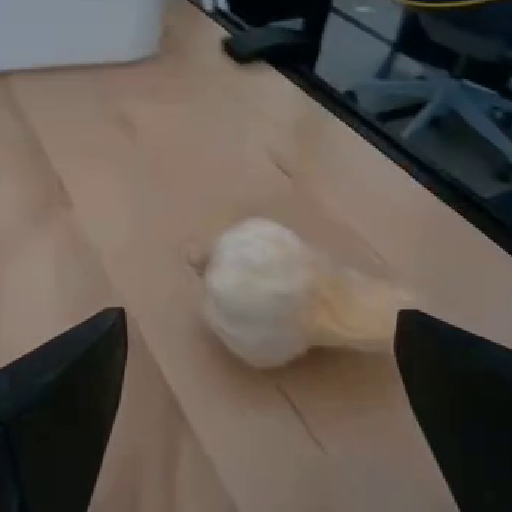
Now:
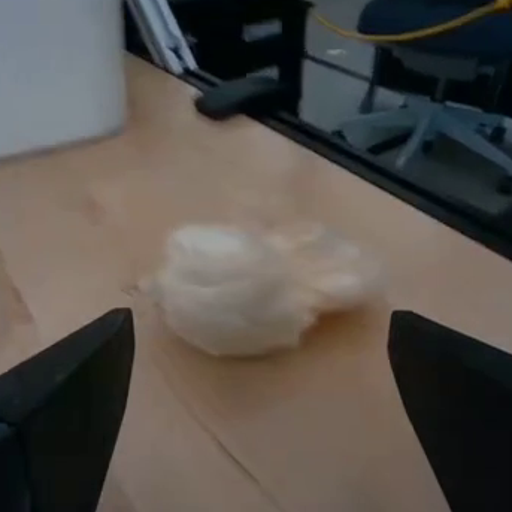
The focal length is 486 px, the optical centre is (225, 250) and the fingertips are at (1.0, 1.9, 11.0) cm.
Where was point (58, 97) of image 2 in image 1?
[104, 21]
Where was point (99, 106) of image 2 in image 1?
[137, 36]
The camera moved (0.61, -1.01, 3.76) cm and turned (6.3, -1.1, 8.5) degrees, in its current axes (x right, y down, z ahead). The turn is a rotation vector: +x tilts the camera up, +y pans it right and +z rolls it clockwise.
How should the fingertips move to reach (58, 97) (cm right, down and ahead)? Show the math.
In image 1: (104, 21)
Lens distortion: small
With the camera's turn undone = (104, 21) rotated by (-6.3, 1.1, -8.5) degrees = (92, 102)
Shift in x = 92 - 58 = 34 px
Pixels from centre = 92 - 225 = -133 px
Depth = (focal length · move right - pixels from centre · move ahead) / shift = (486 · 0.61 - (-133) · 3.76) / 34 = (296.46 - (-500.08)) / 34 = 796.54 / 34 = 23.4 cm
Right of the camera = (x - centre x) · depth / focal length = (58 - 225) · 23.4 / 486 = -8.0 cm
Down from the camera = (y - centre y) · depth / focal length = (97 - 250) · 23.4 / 486 = -7.4 cm
From the fingertips = (right, down, depth) - fingertips = (-8.0, -7.4, 23.4) - (1.0, 1.9, 11.0) = (-9.0, -9.3, 12.4) cm
If I closed now, would that point be between the fingertips? no
